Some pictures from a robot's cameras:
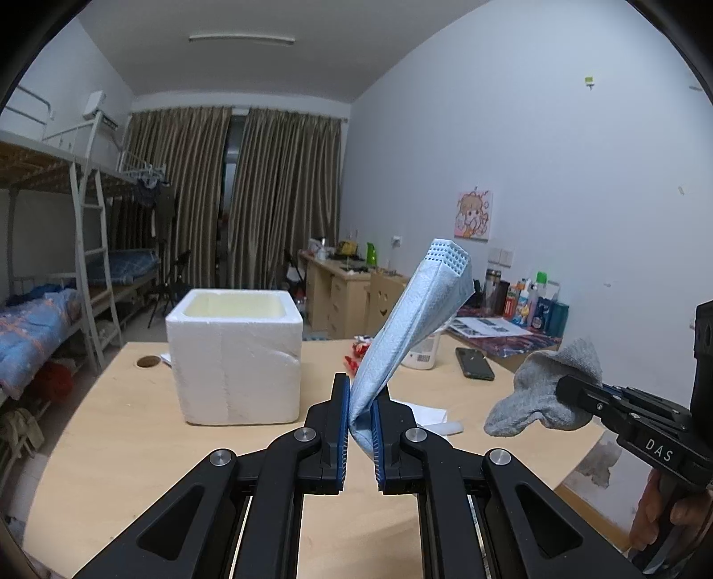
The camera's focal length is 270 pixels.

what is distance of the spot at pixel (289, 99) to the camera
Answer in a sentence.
I'd say 2.79 m.
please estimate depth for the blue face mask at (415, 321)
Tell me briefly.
Roughly 0.10 m.
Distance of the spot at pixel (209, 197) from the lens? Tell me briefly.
Close to 2.81 m.
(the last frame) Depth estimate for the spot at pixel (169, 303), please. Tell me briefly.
Roughly 2.58 m.
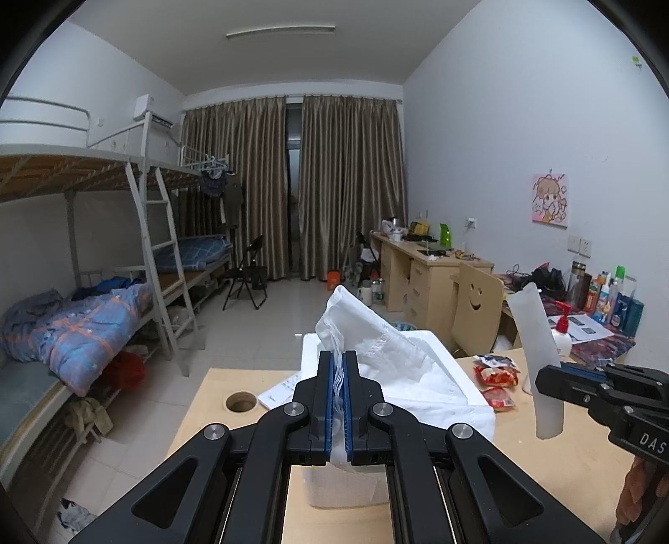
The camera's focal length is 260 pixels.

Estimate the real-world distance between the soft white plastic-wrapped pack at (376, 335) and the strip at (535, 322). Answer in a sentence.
My estimate is 0.09 m.
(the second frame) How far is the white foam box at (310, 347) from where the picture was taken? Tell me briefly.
Approximately 0.28 m.
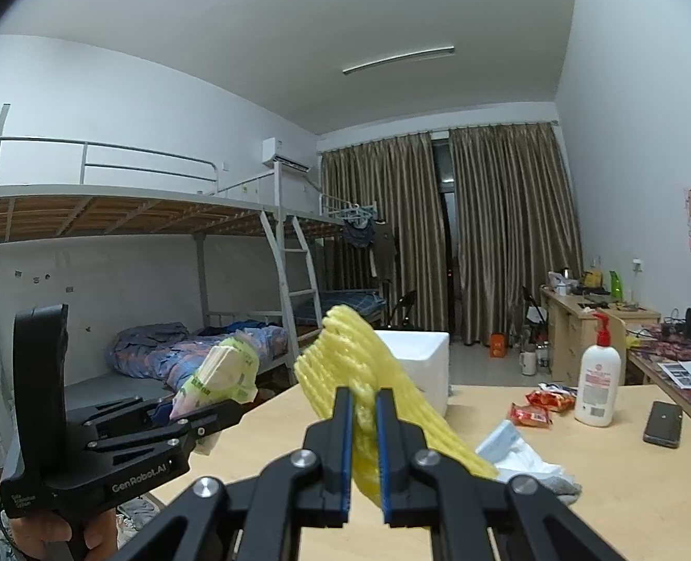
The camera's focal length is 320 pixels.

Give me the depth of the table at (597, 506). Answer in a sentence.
That's 0.19 m.
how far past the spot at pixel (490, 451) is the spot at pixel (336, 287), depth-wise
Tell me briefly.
Around 3.83 m, I think.
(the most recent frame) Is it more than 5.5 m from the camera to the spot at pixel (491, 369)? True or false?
false
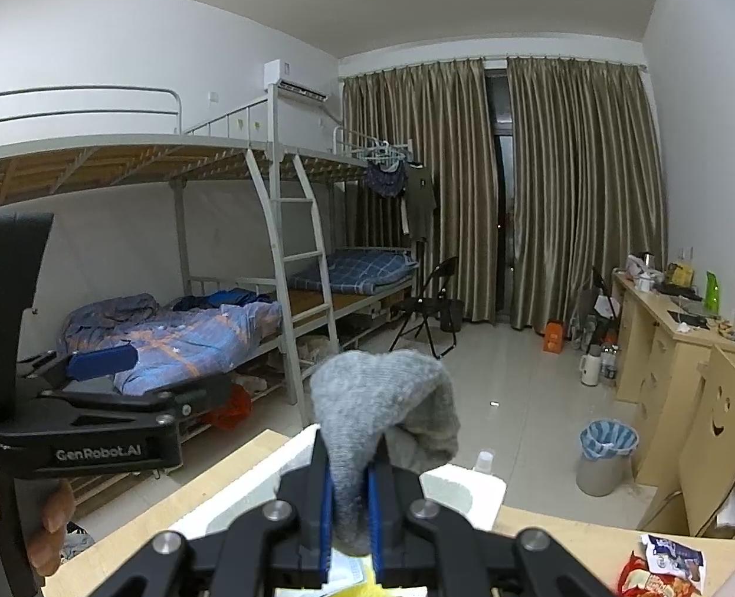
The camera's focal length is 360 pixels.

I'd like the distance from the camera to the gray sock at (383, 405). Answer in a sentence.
The depth is 0.10 m.
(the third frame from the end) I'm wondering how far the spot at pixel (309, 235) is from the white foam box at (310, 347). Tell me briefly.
Approximately 3.11 m.
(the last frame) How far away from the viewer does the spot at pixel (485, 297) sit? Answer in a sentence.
That's 3.24 m.
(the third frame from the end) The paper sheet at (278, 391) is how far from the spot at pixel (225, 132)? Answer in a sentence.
That's roughly 3.55 m.
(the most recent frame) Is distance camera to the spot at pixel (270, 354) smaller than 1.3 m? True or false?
false
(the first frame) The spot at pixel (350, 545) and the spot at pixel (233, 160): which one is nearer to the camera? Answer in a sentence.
It's the spot at pixel (350, 545).
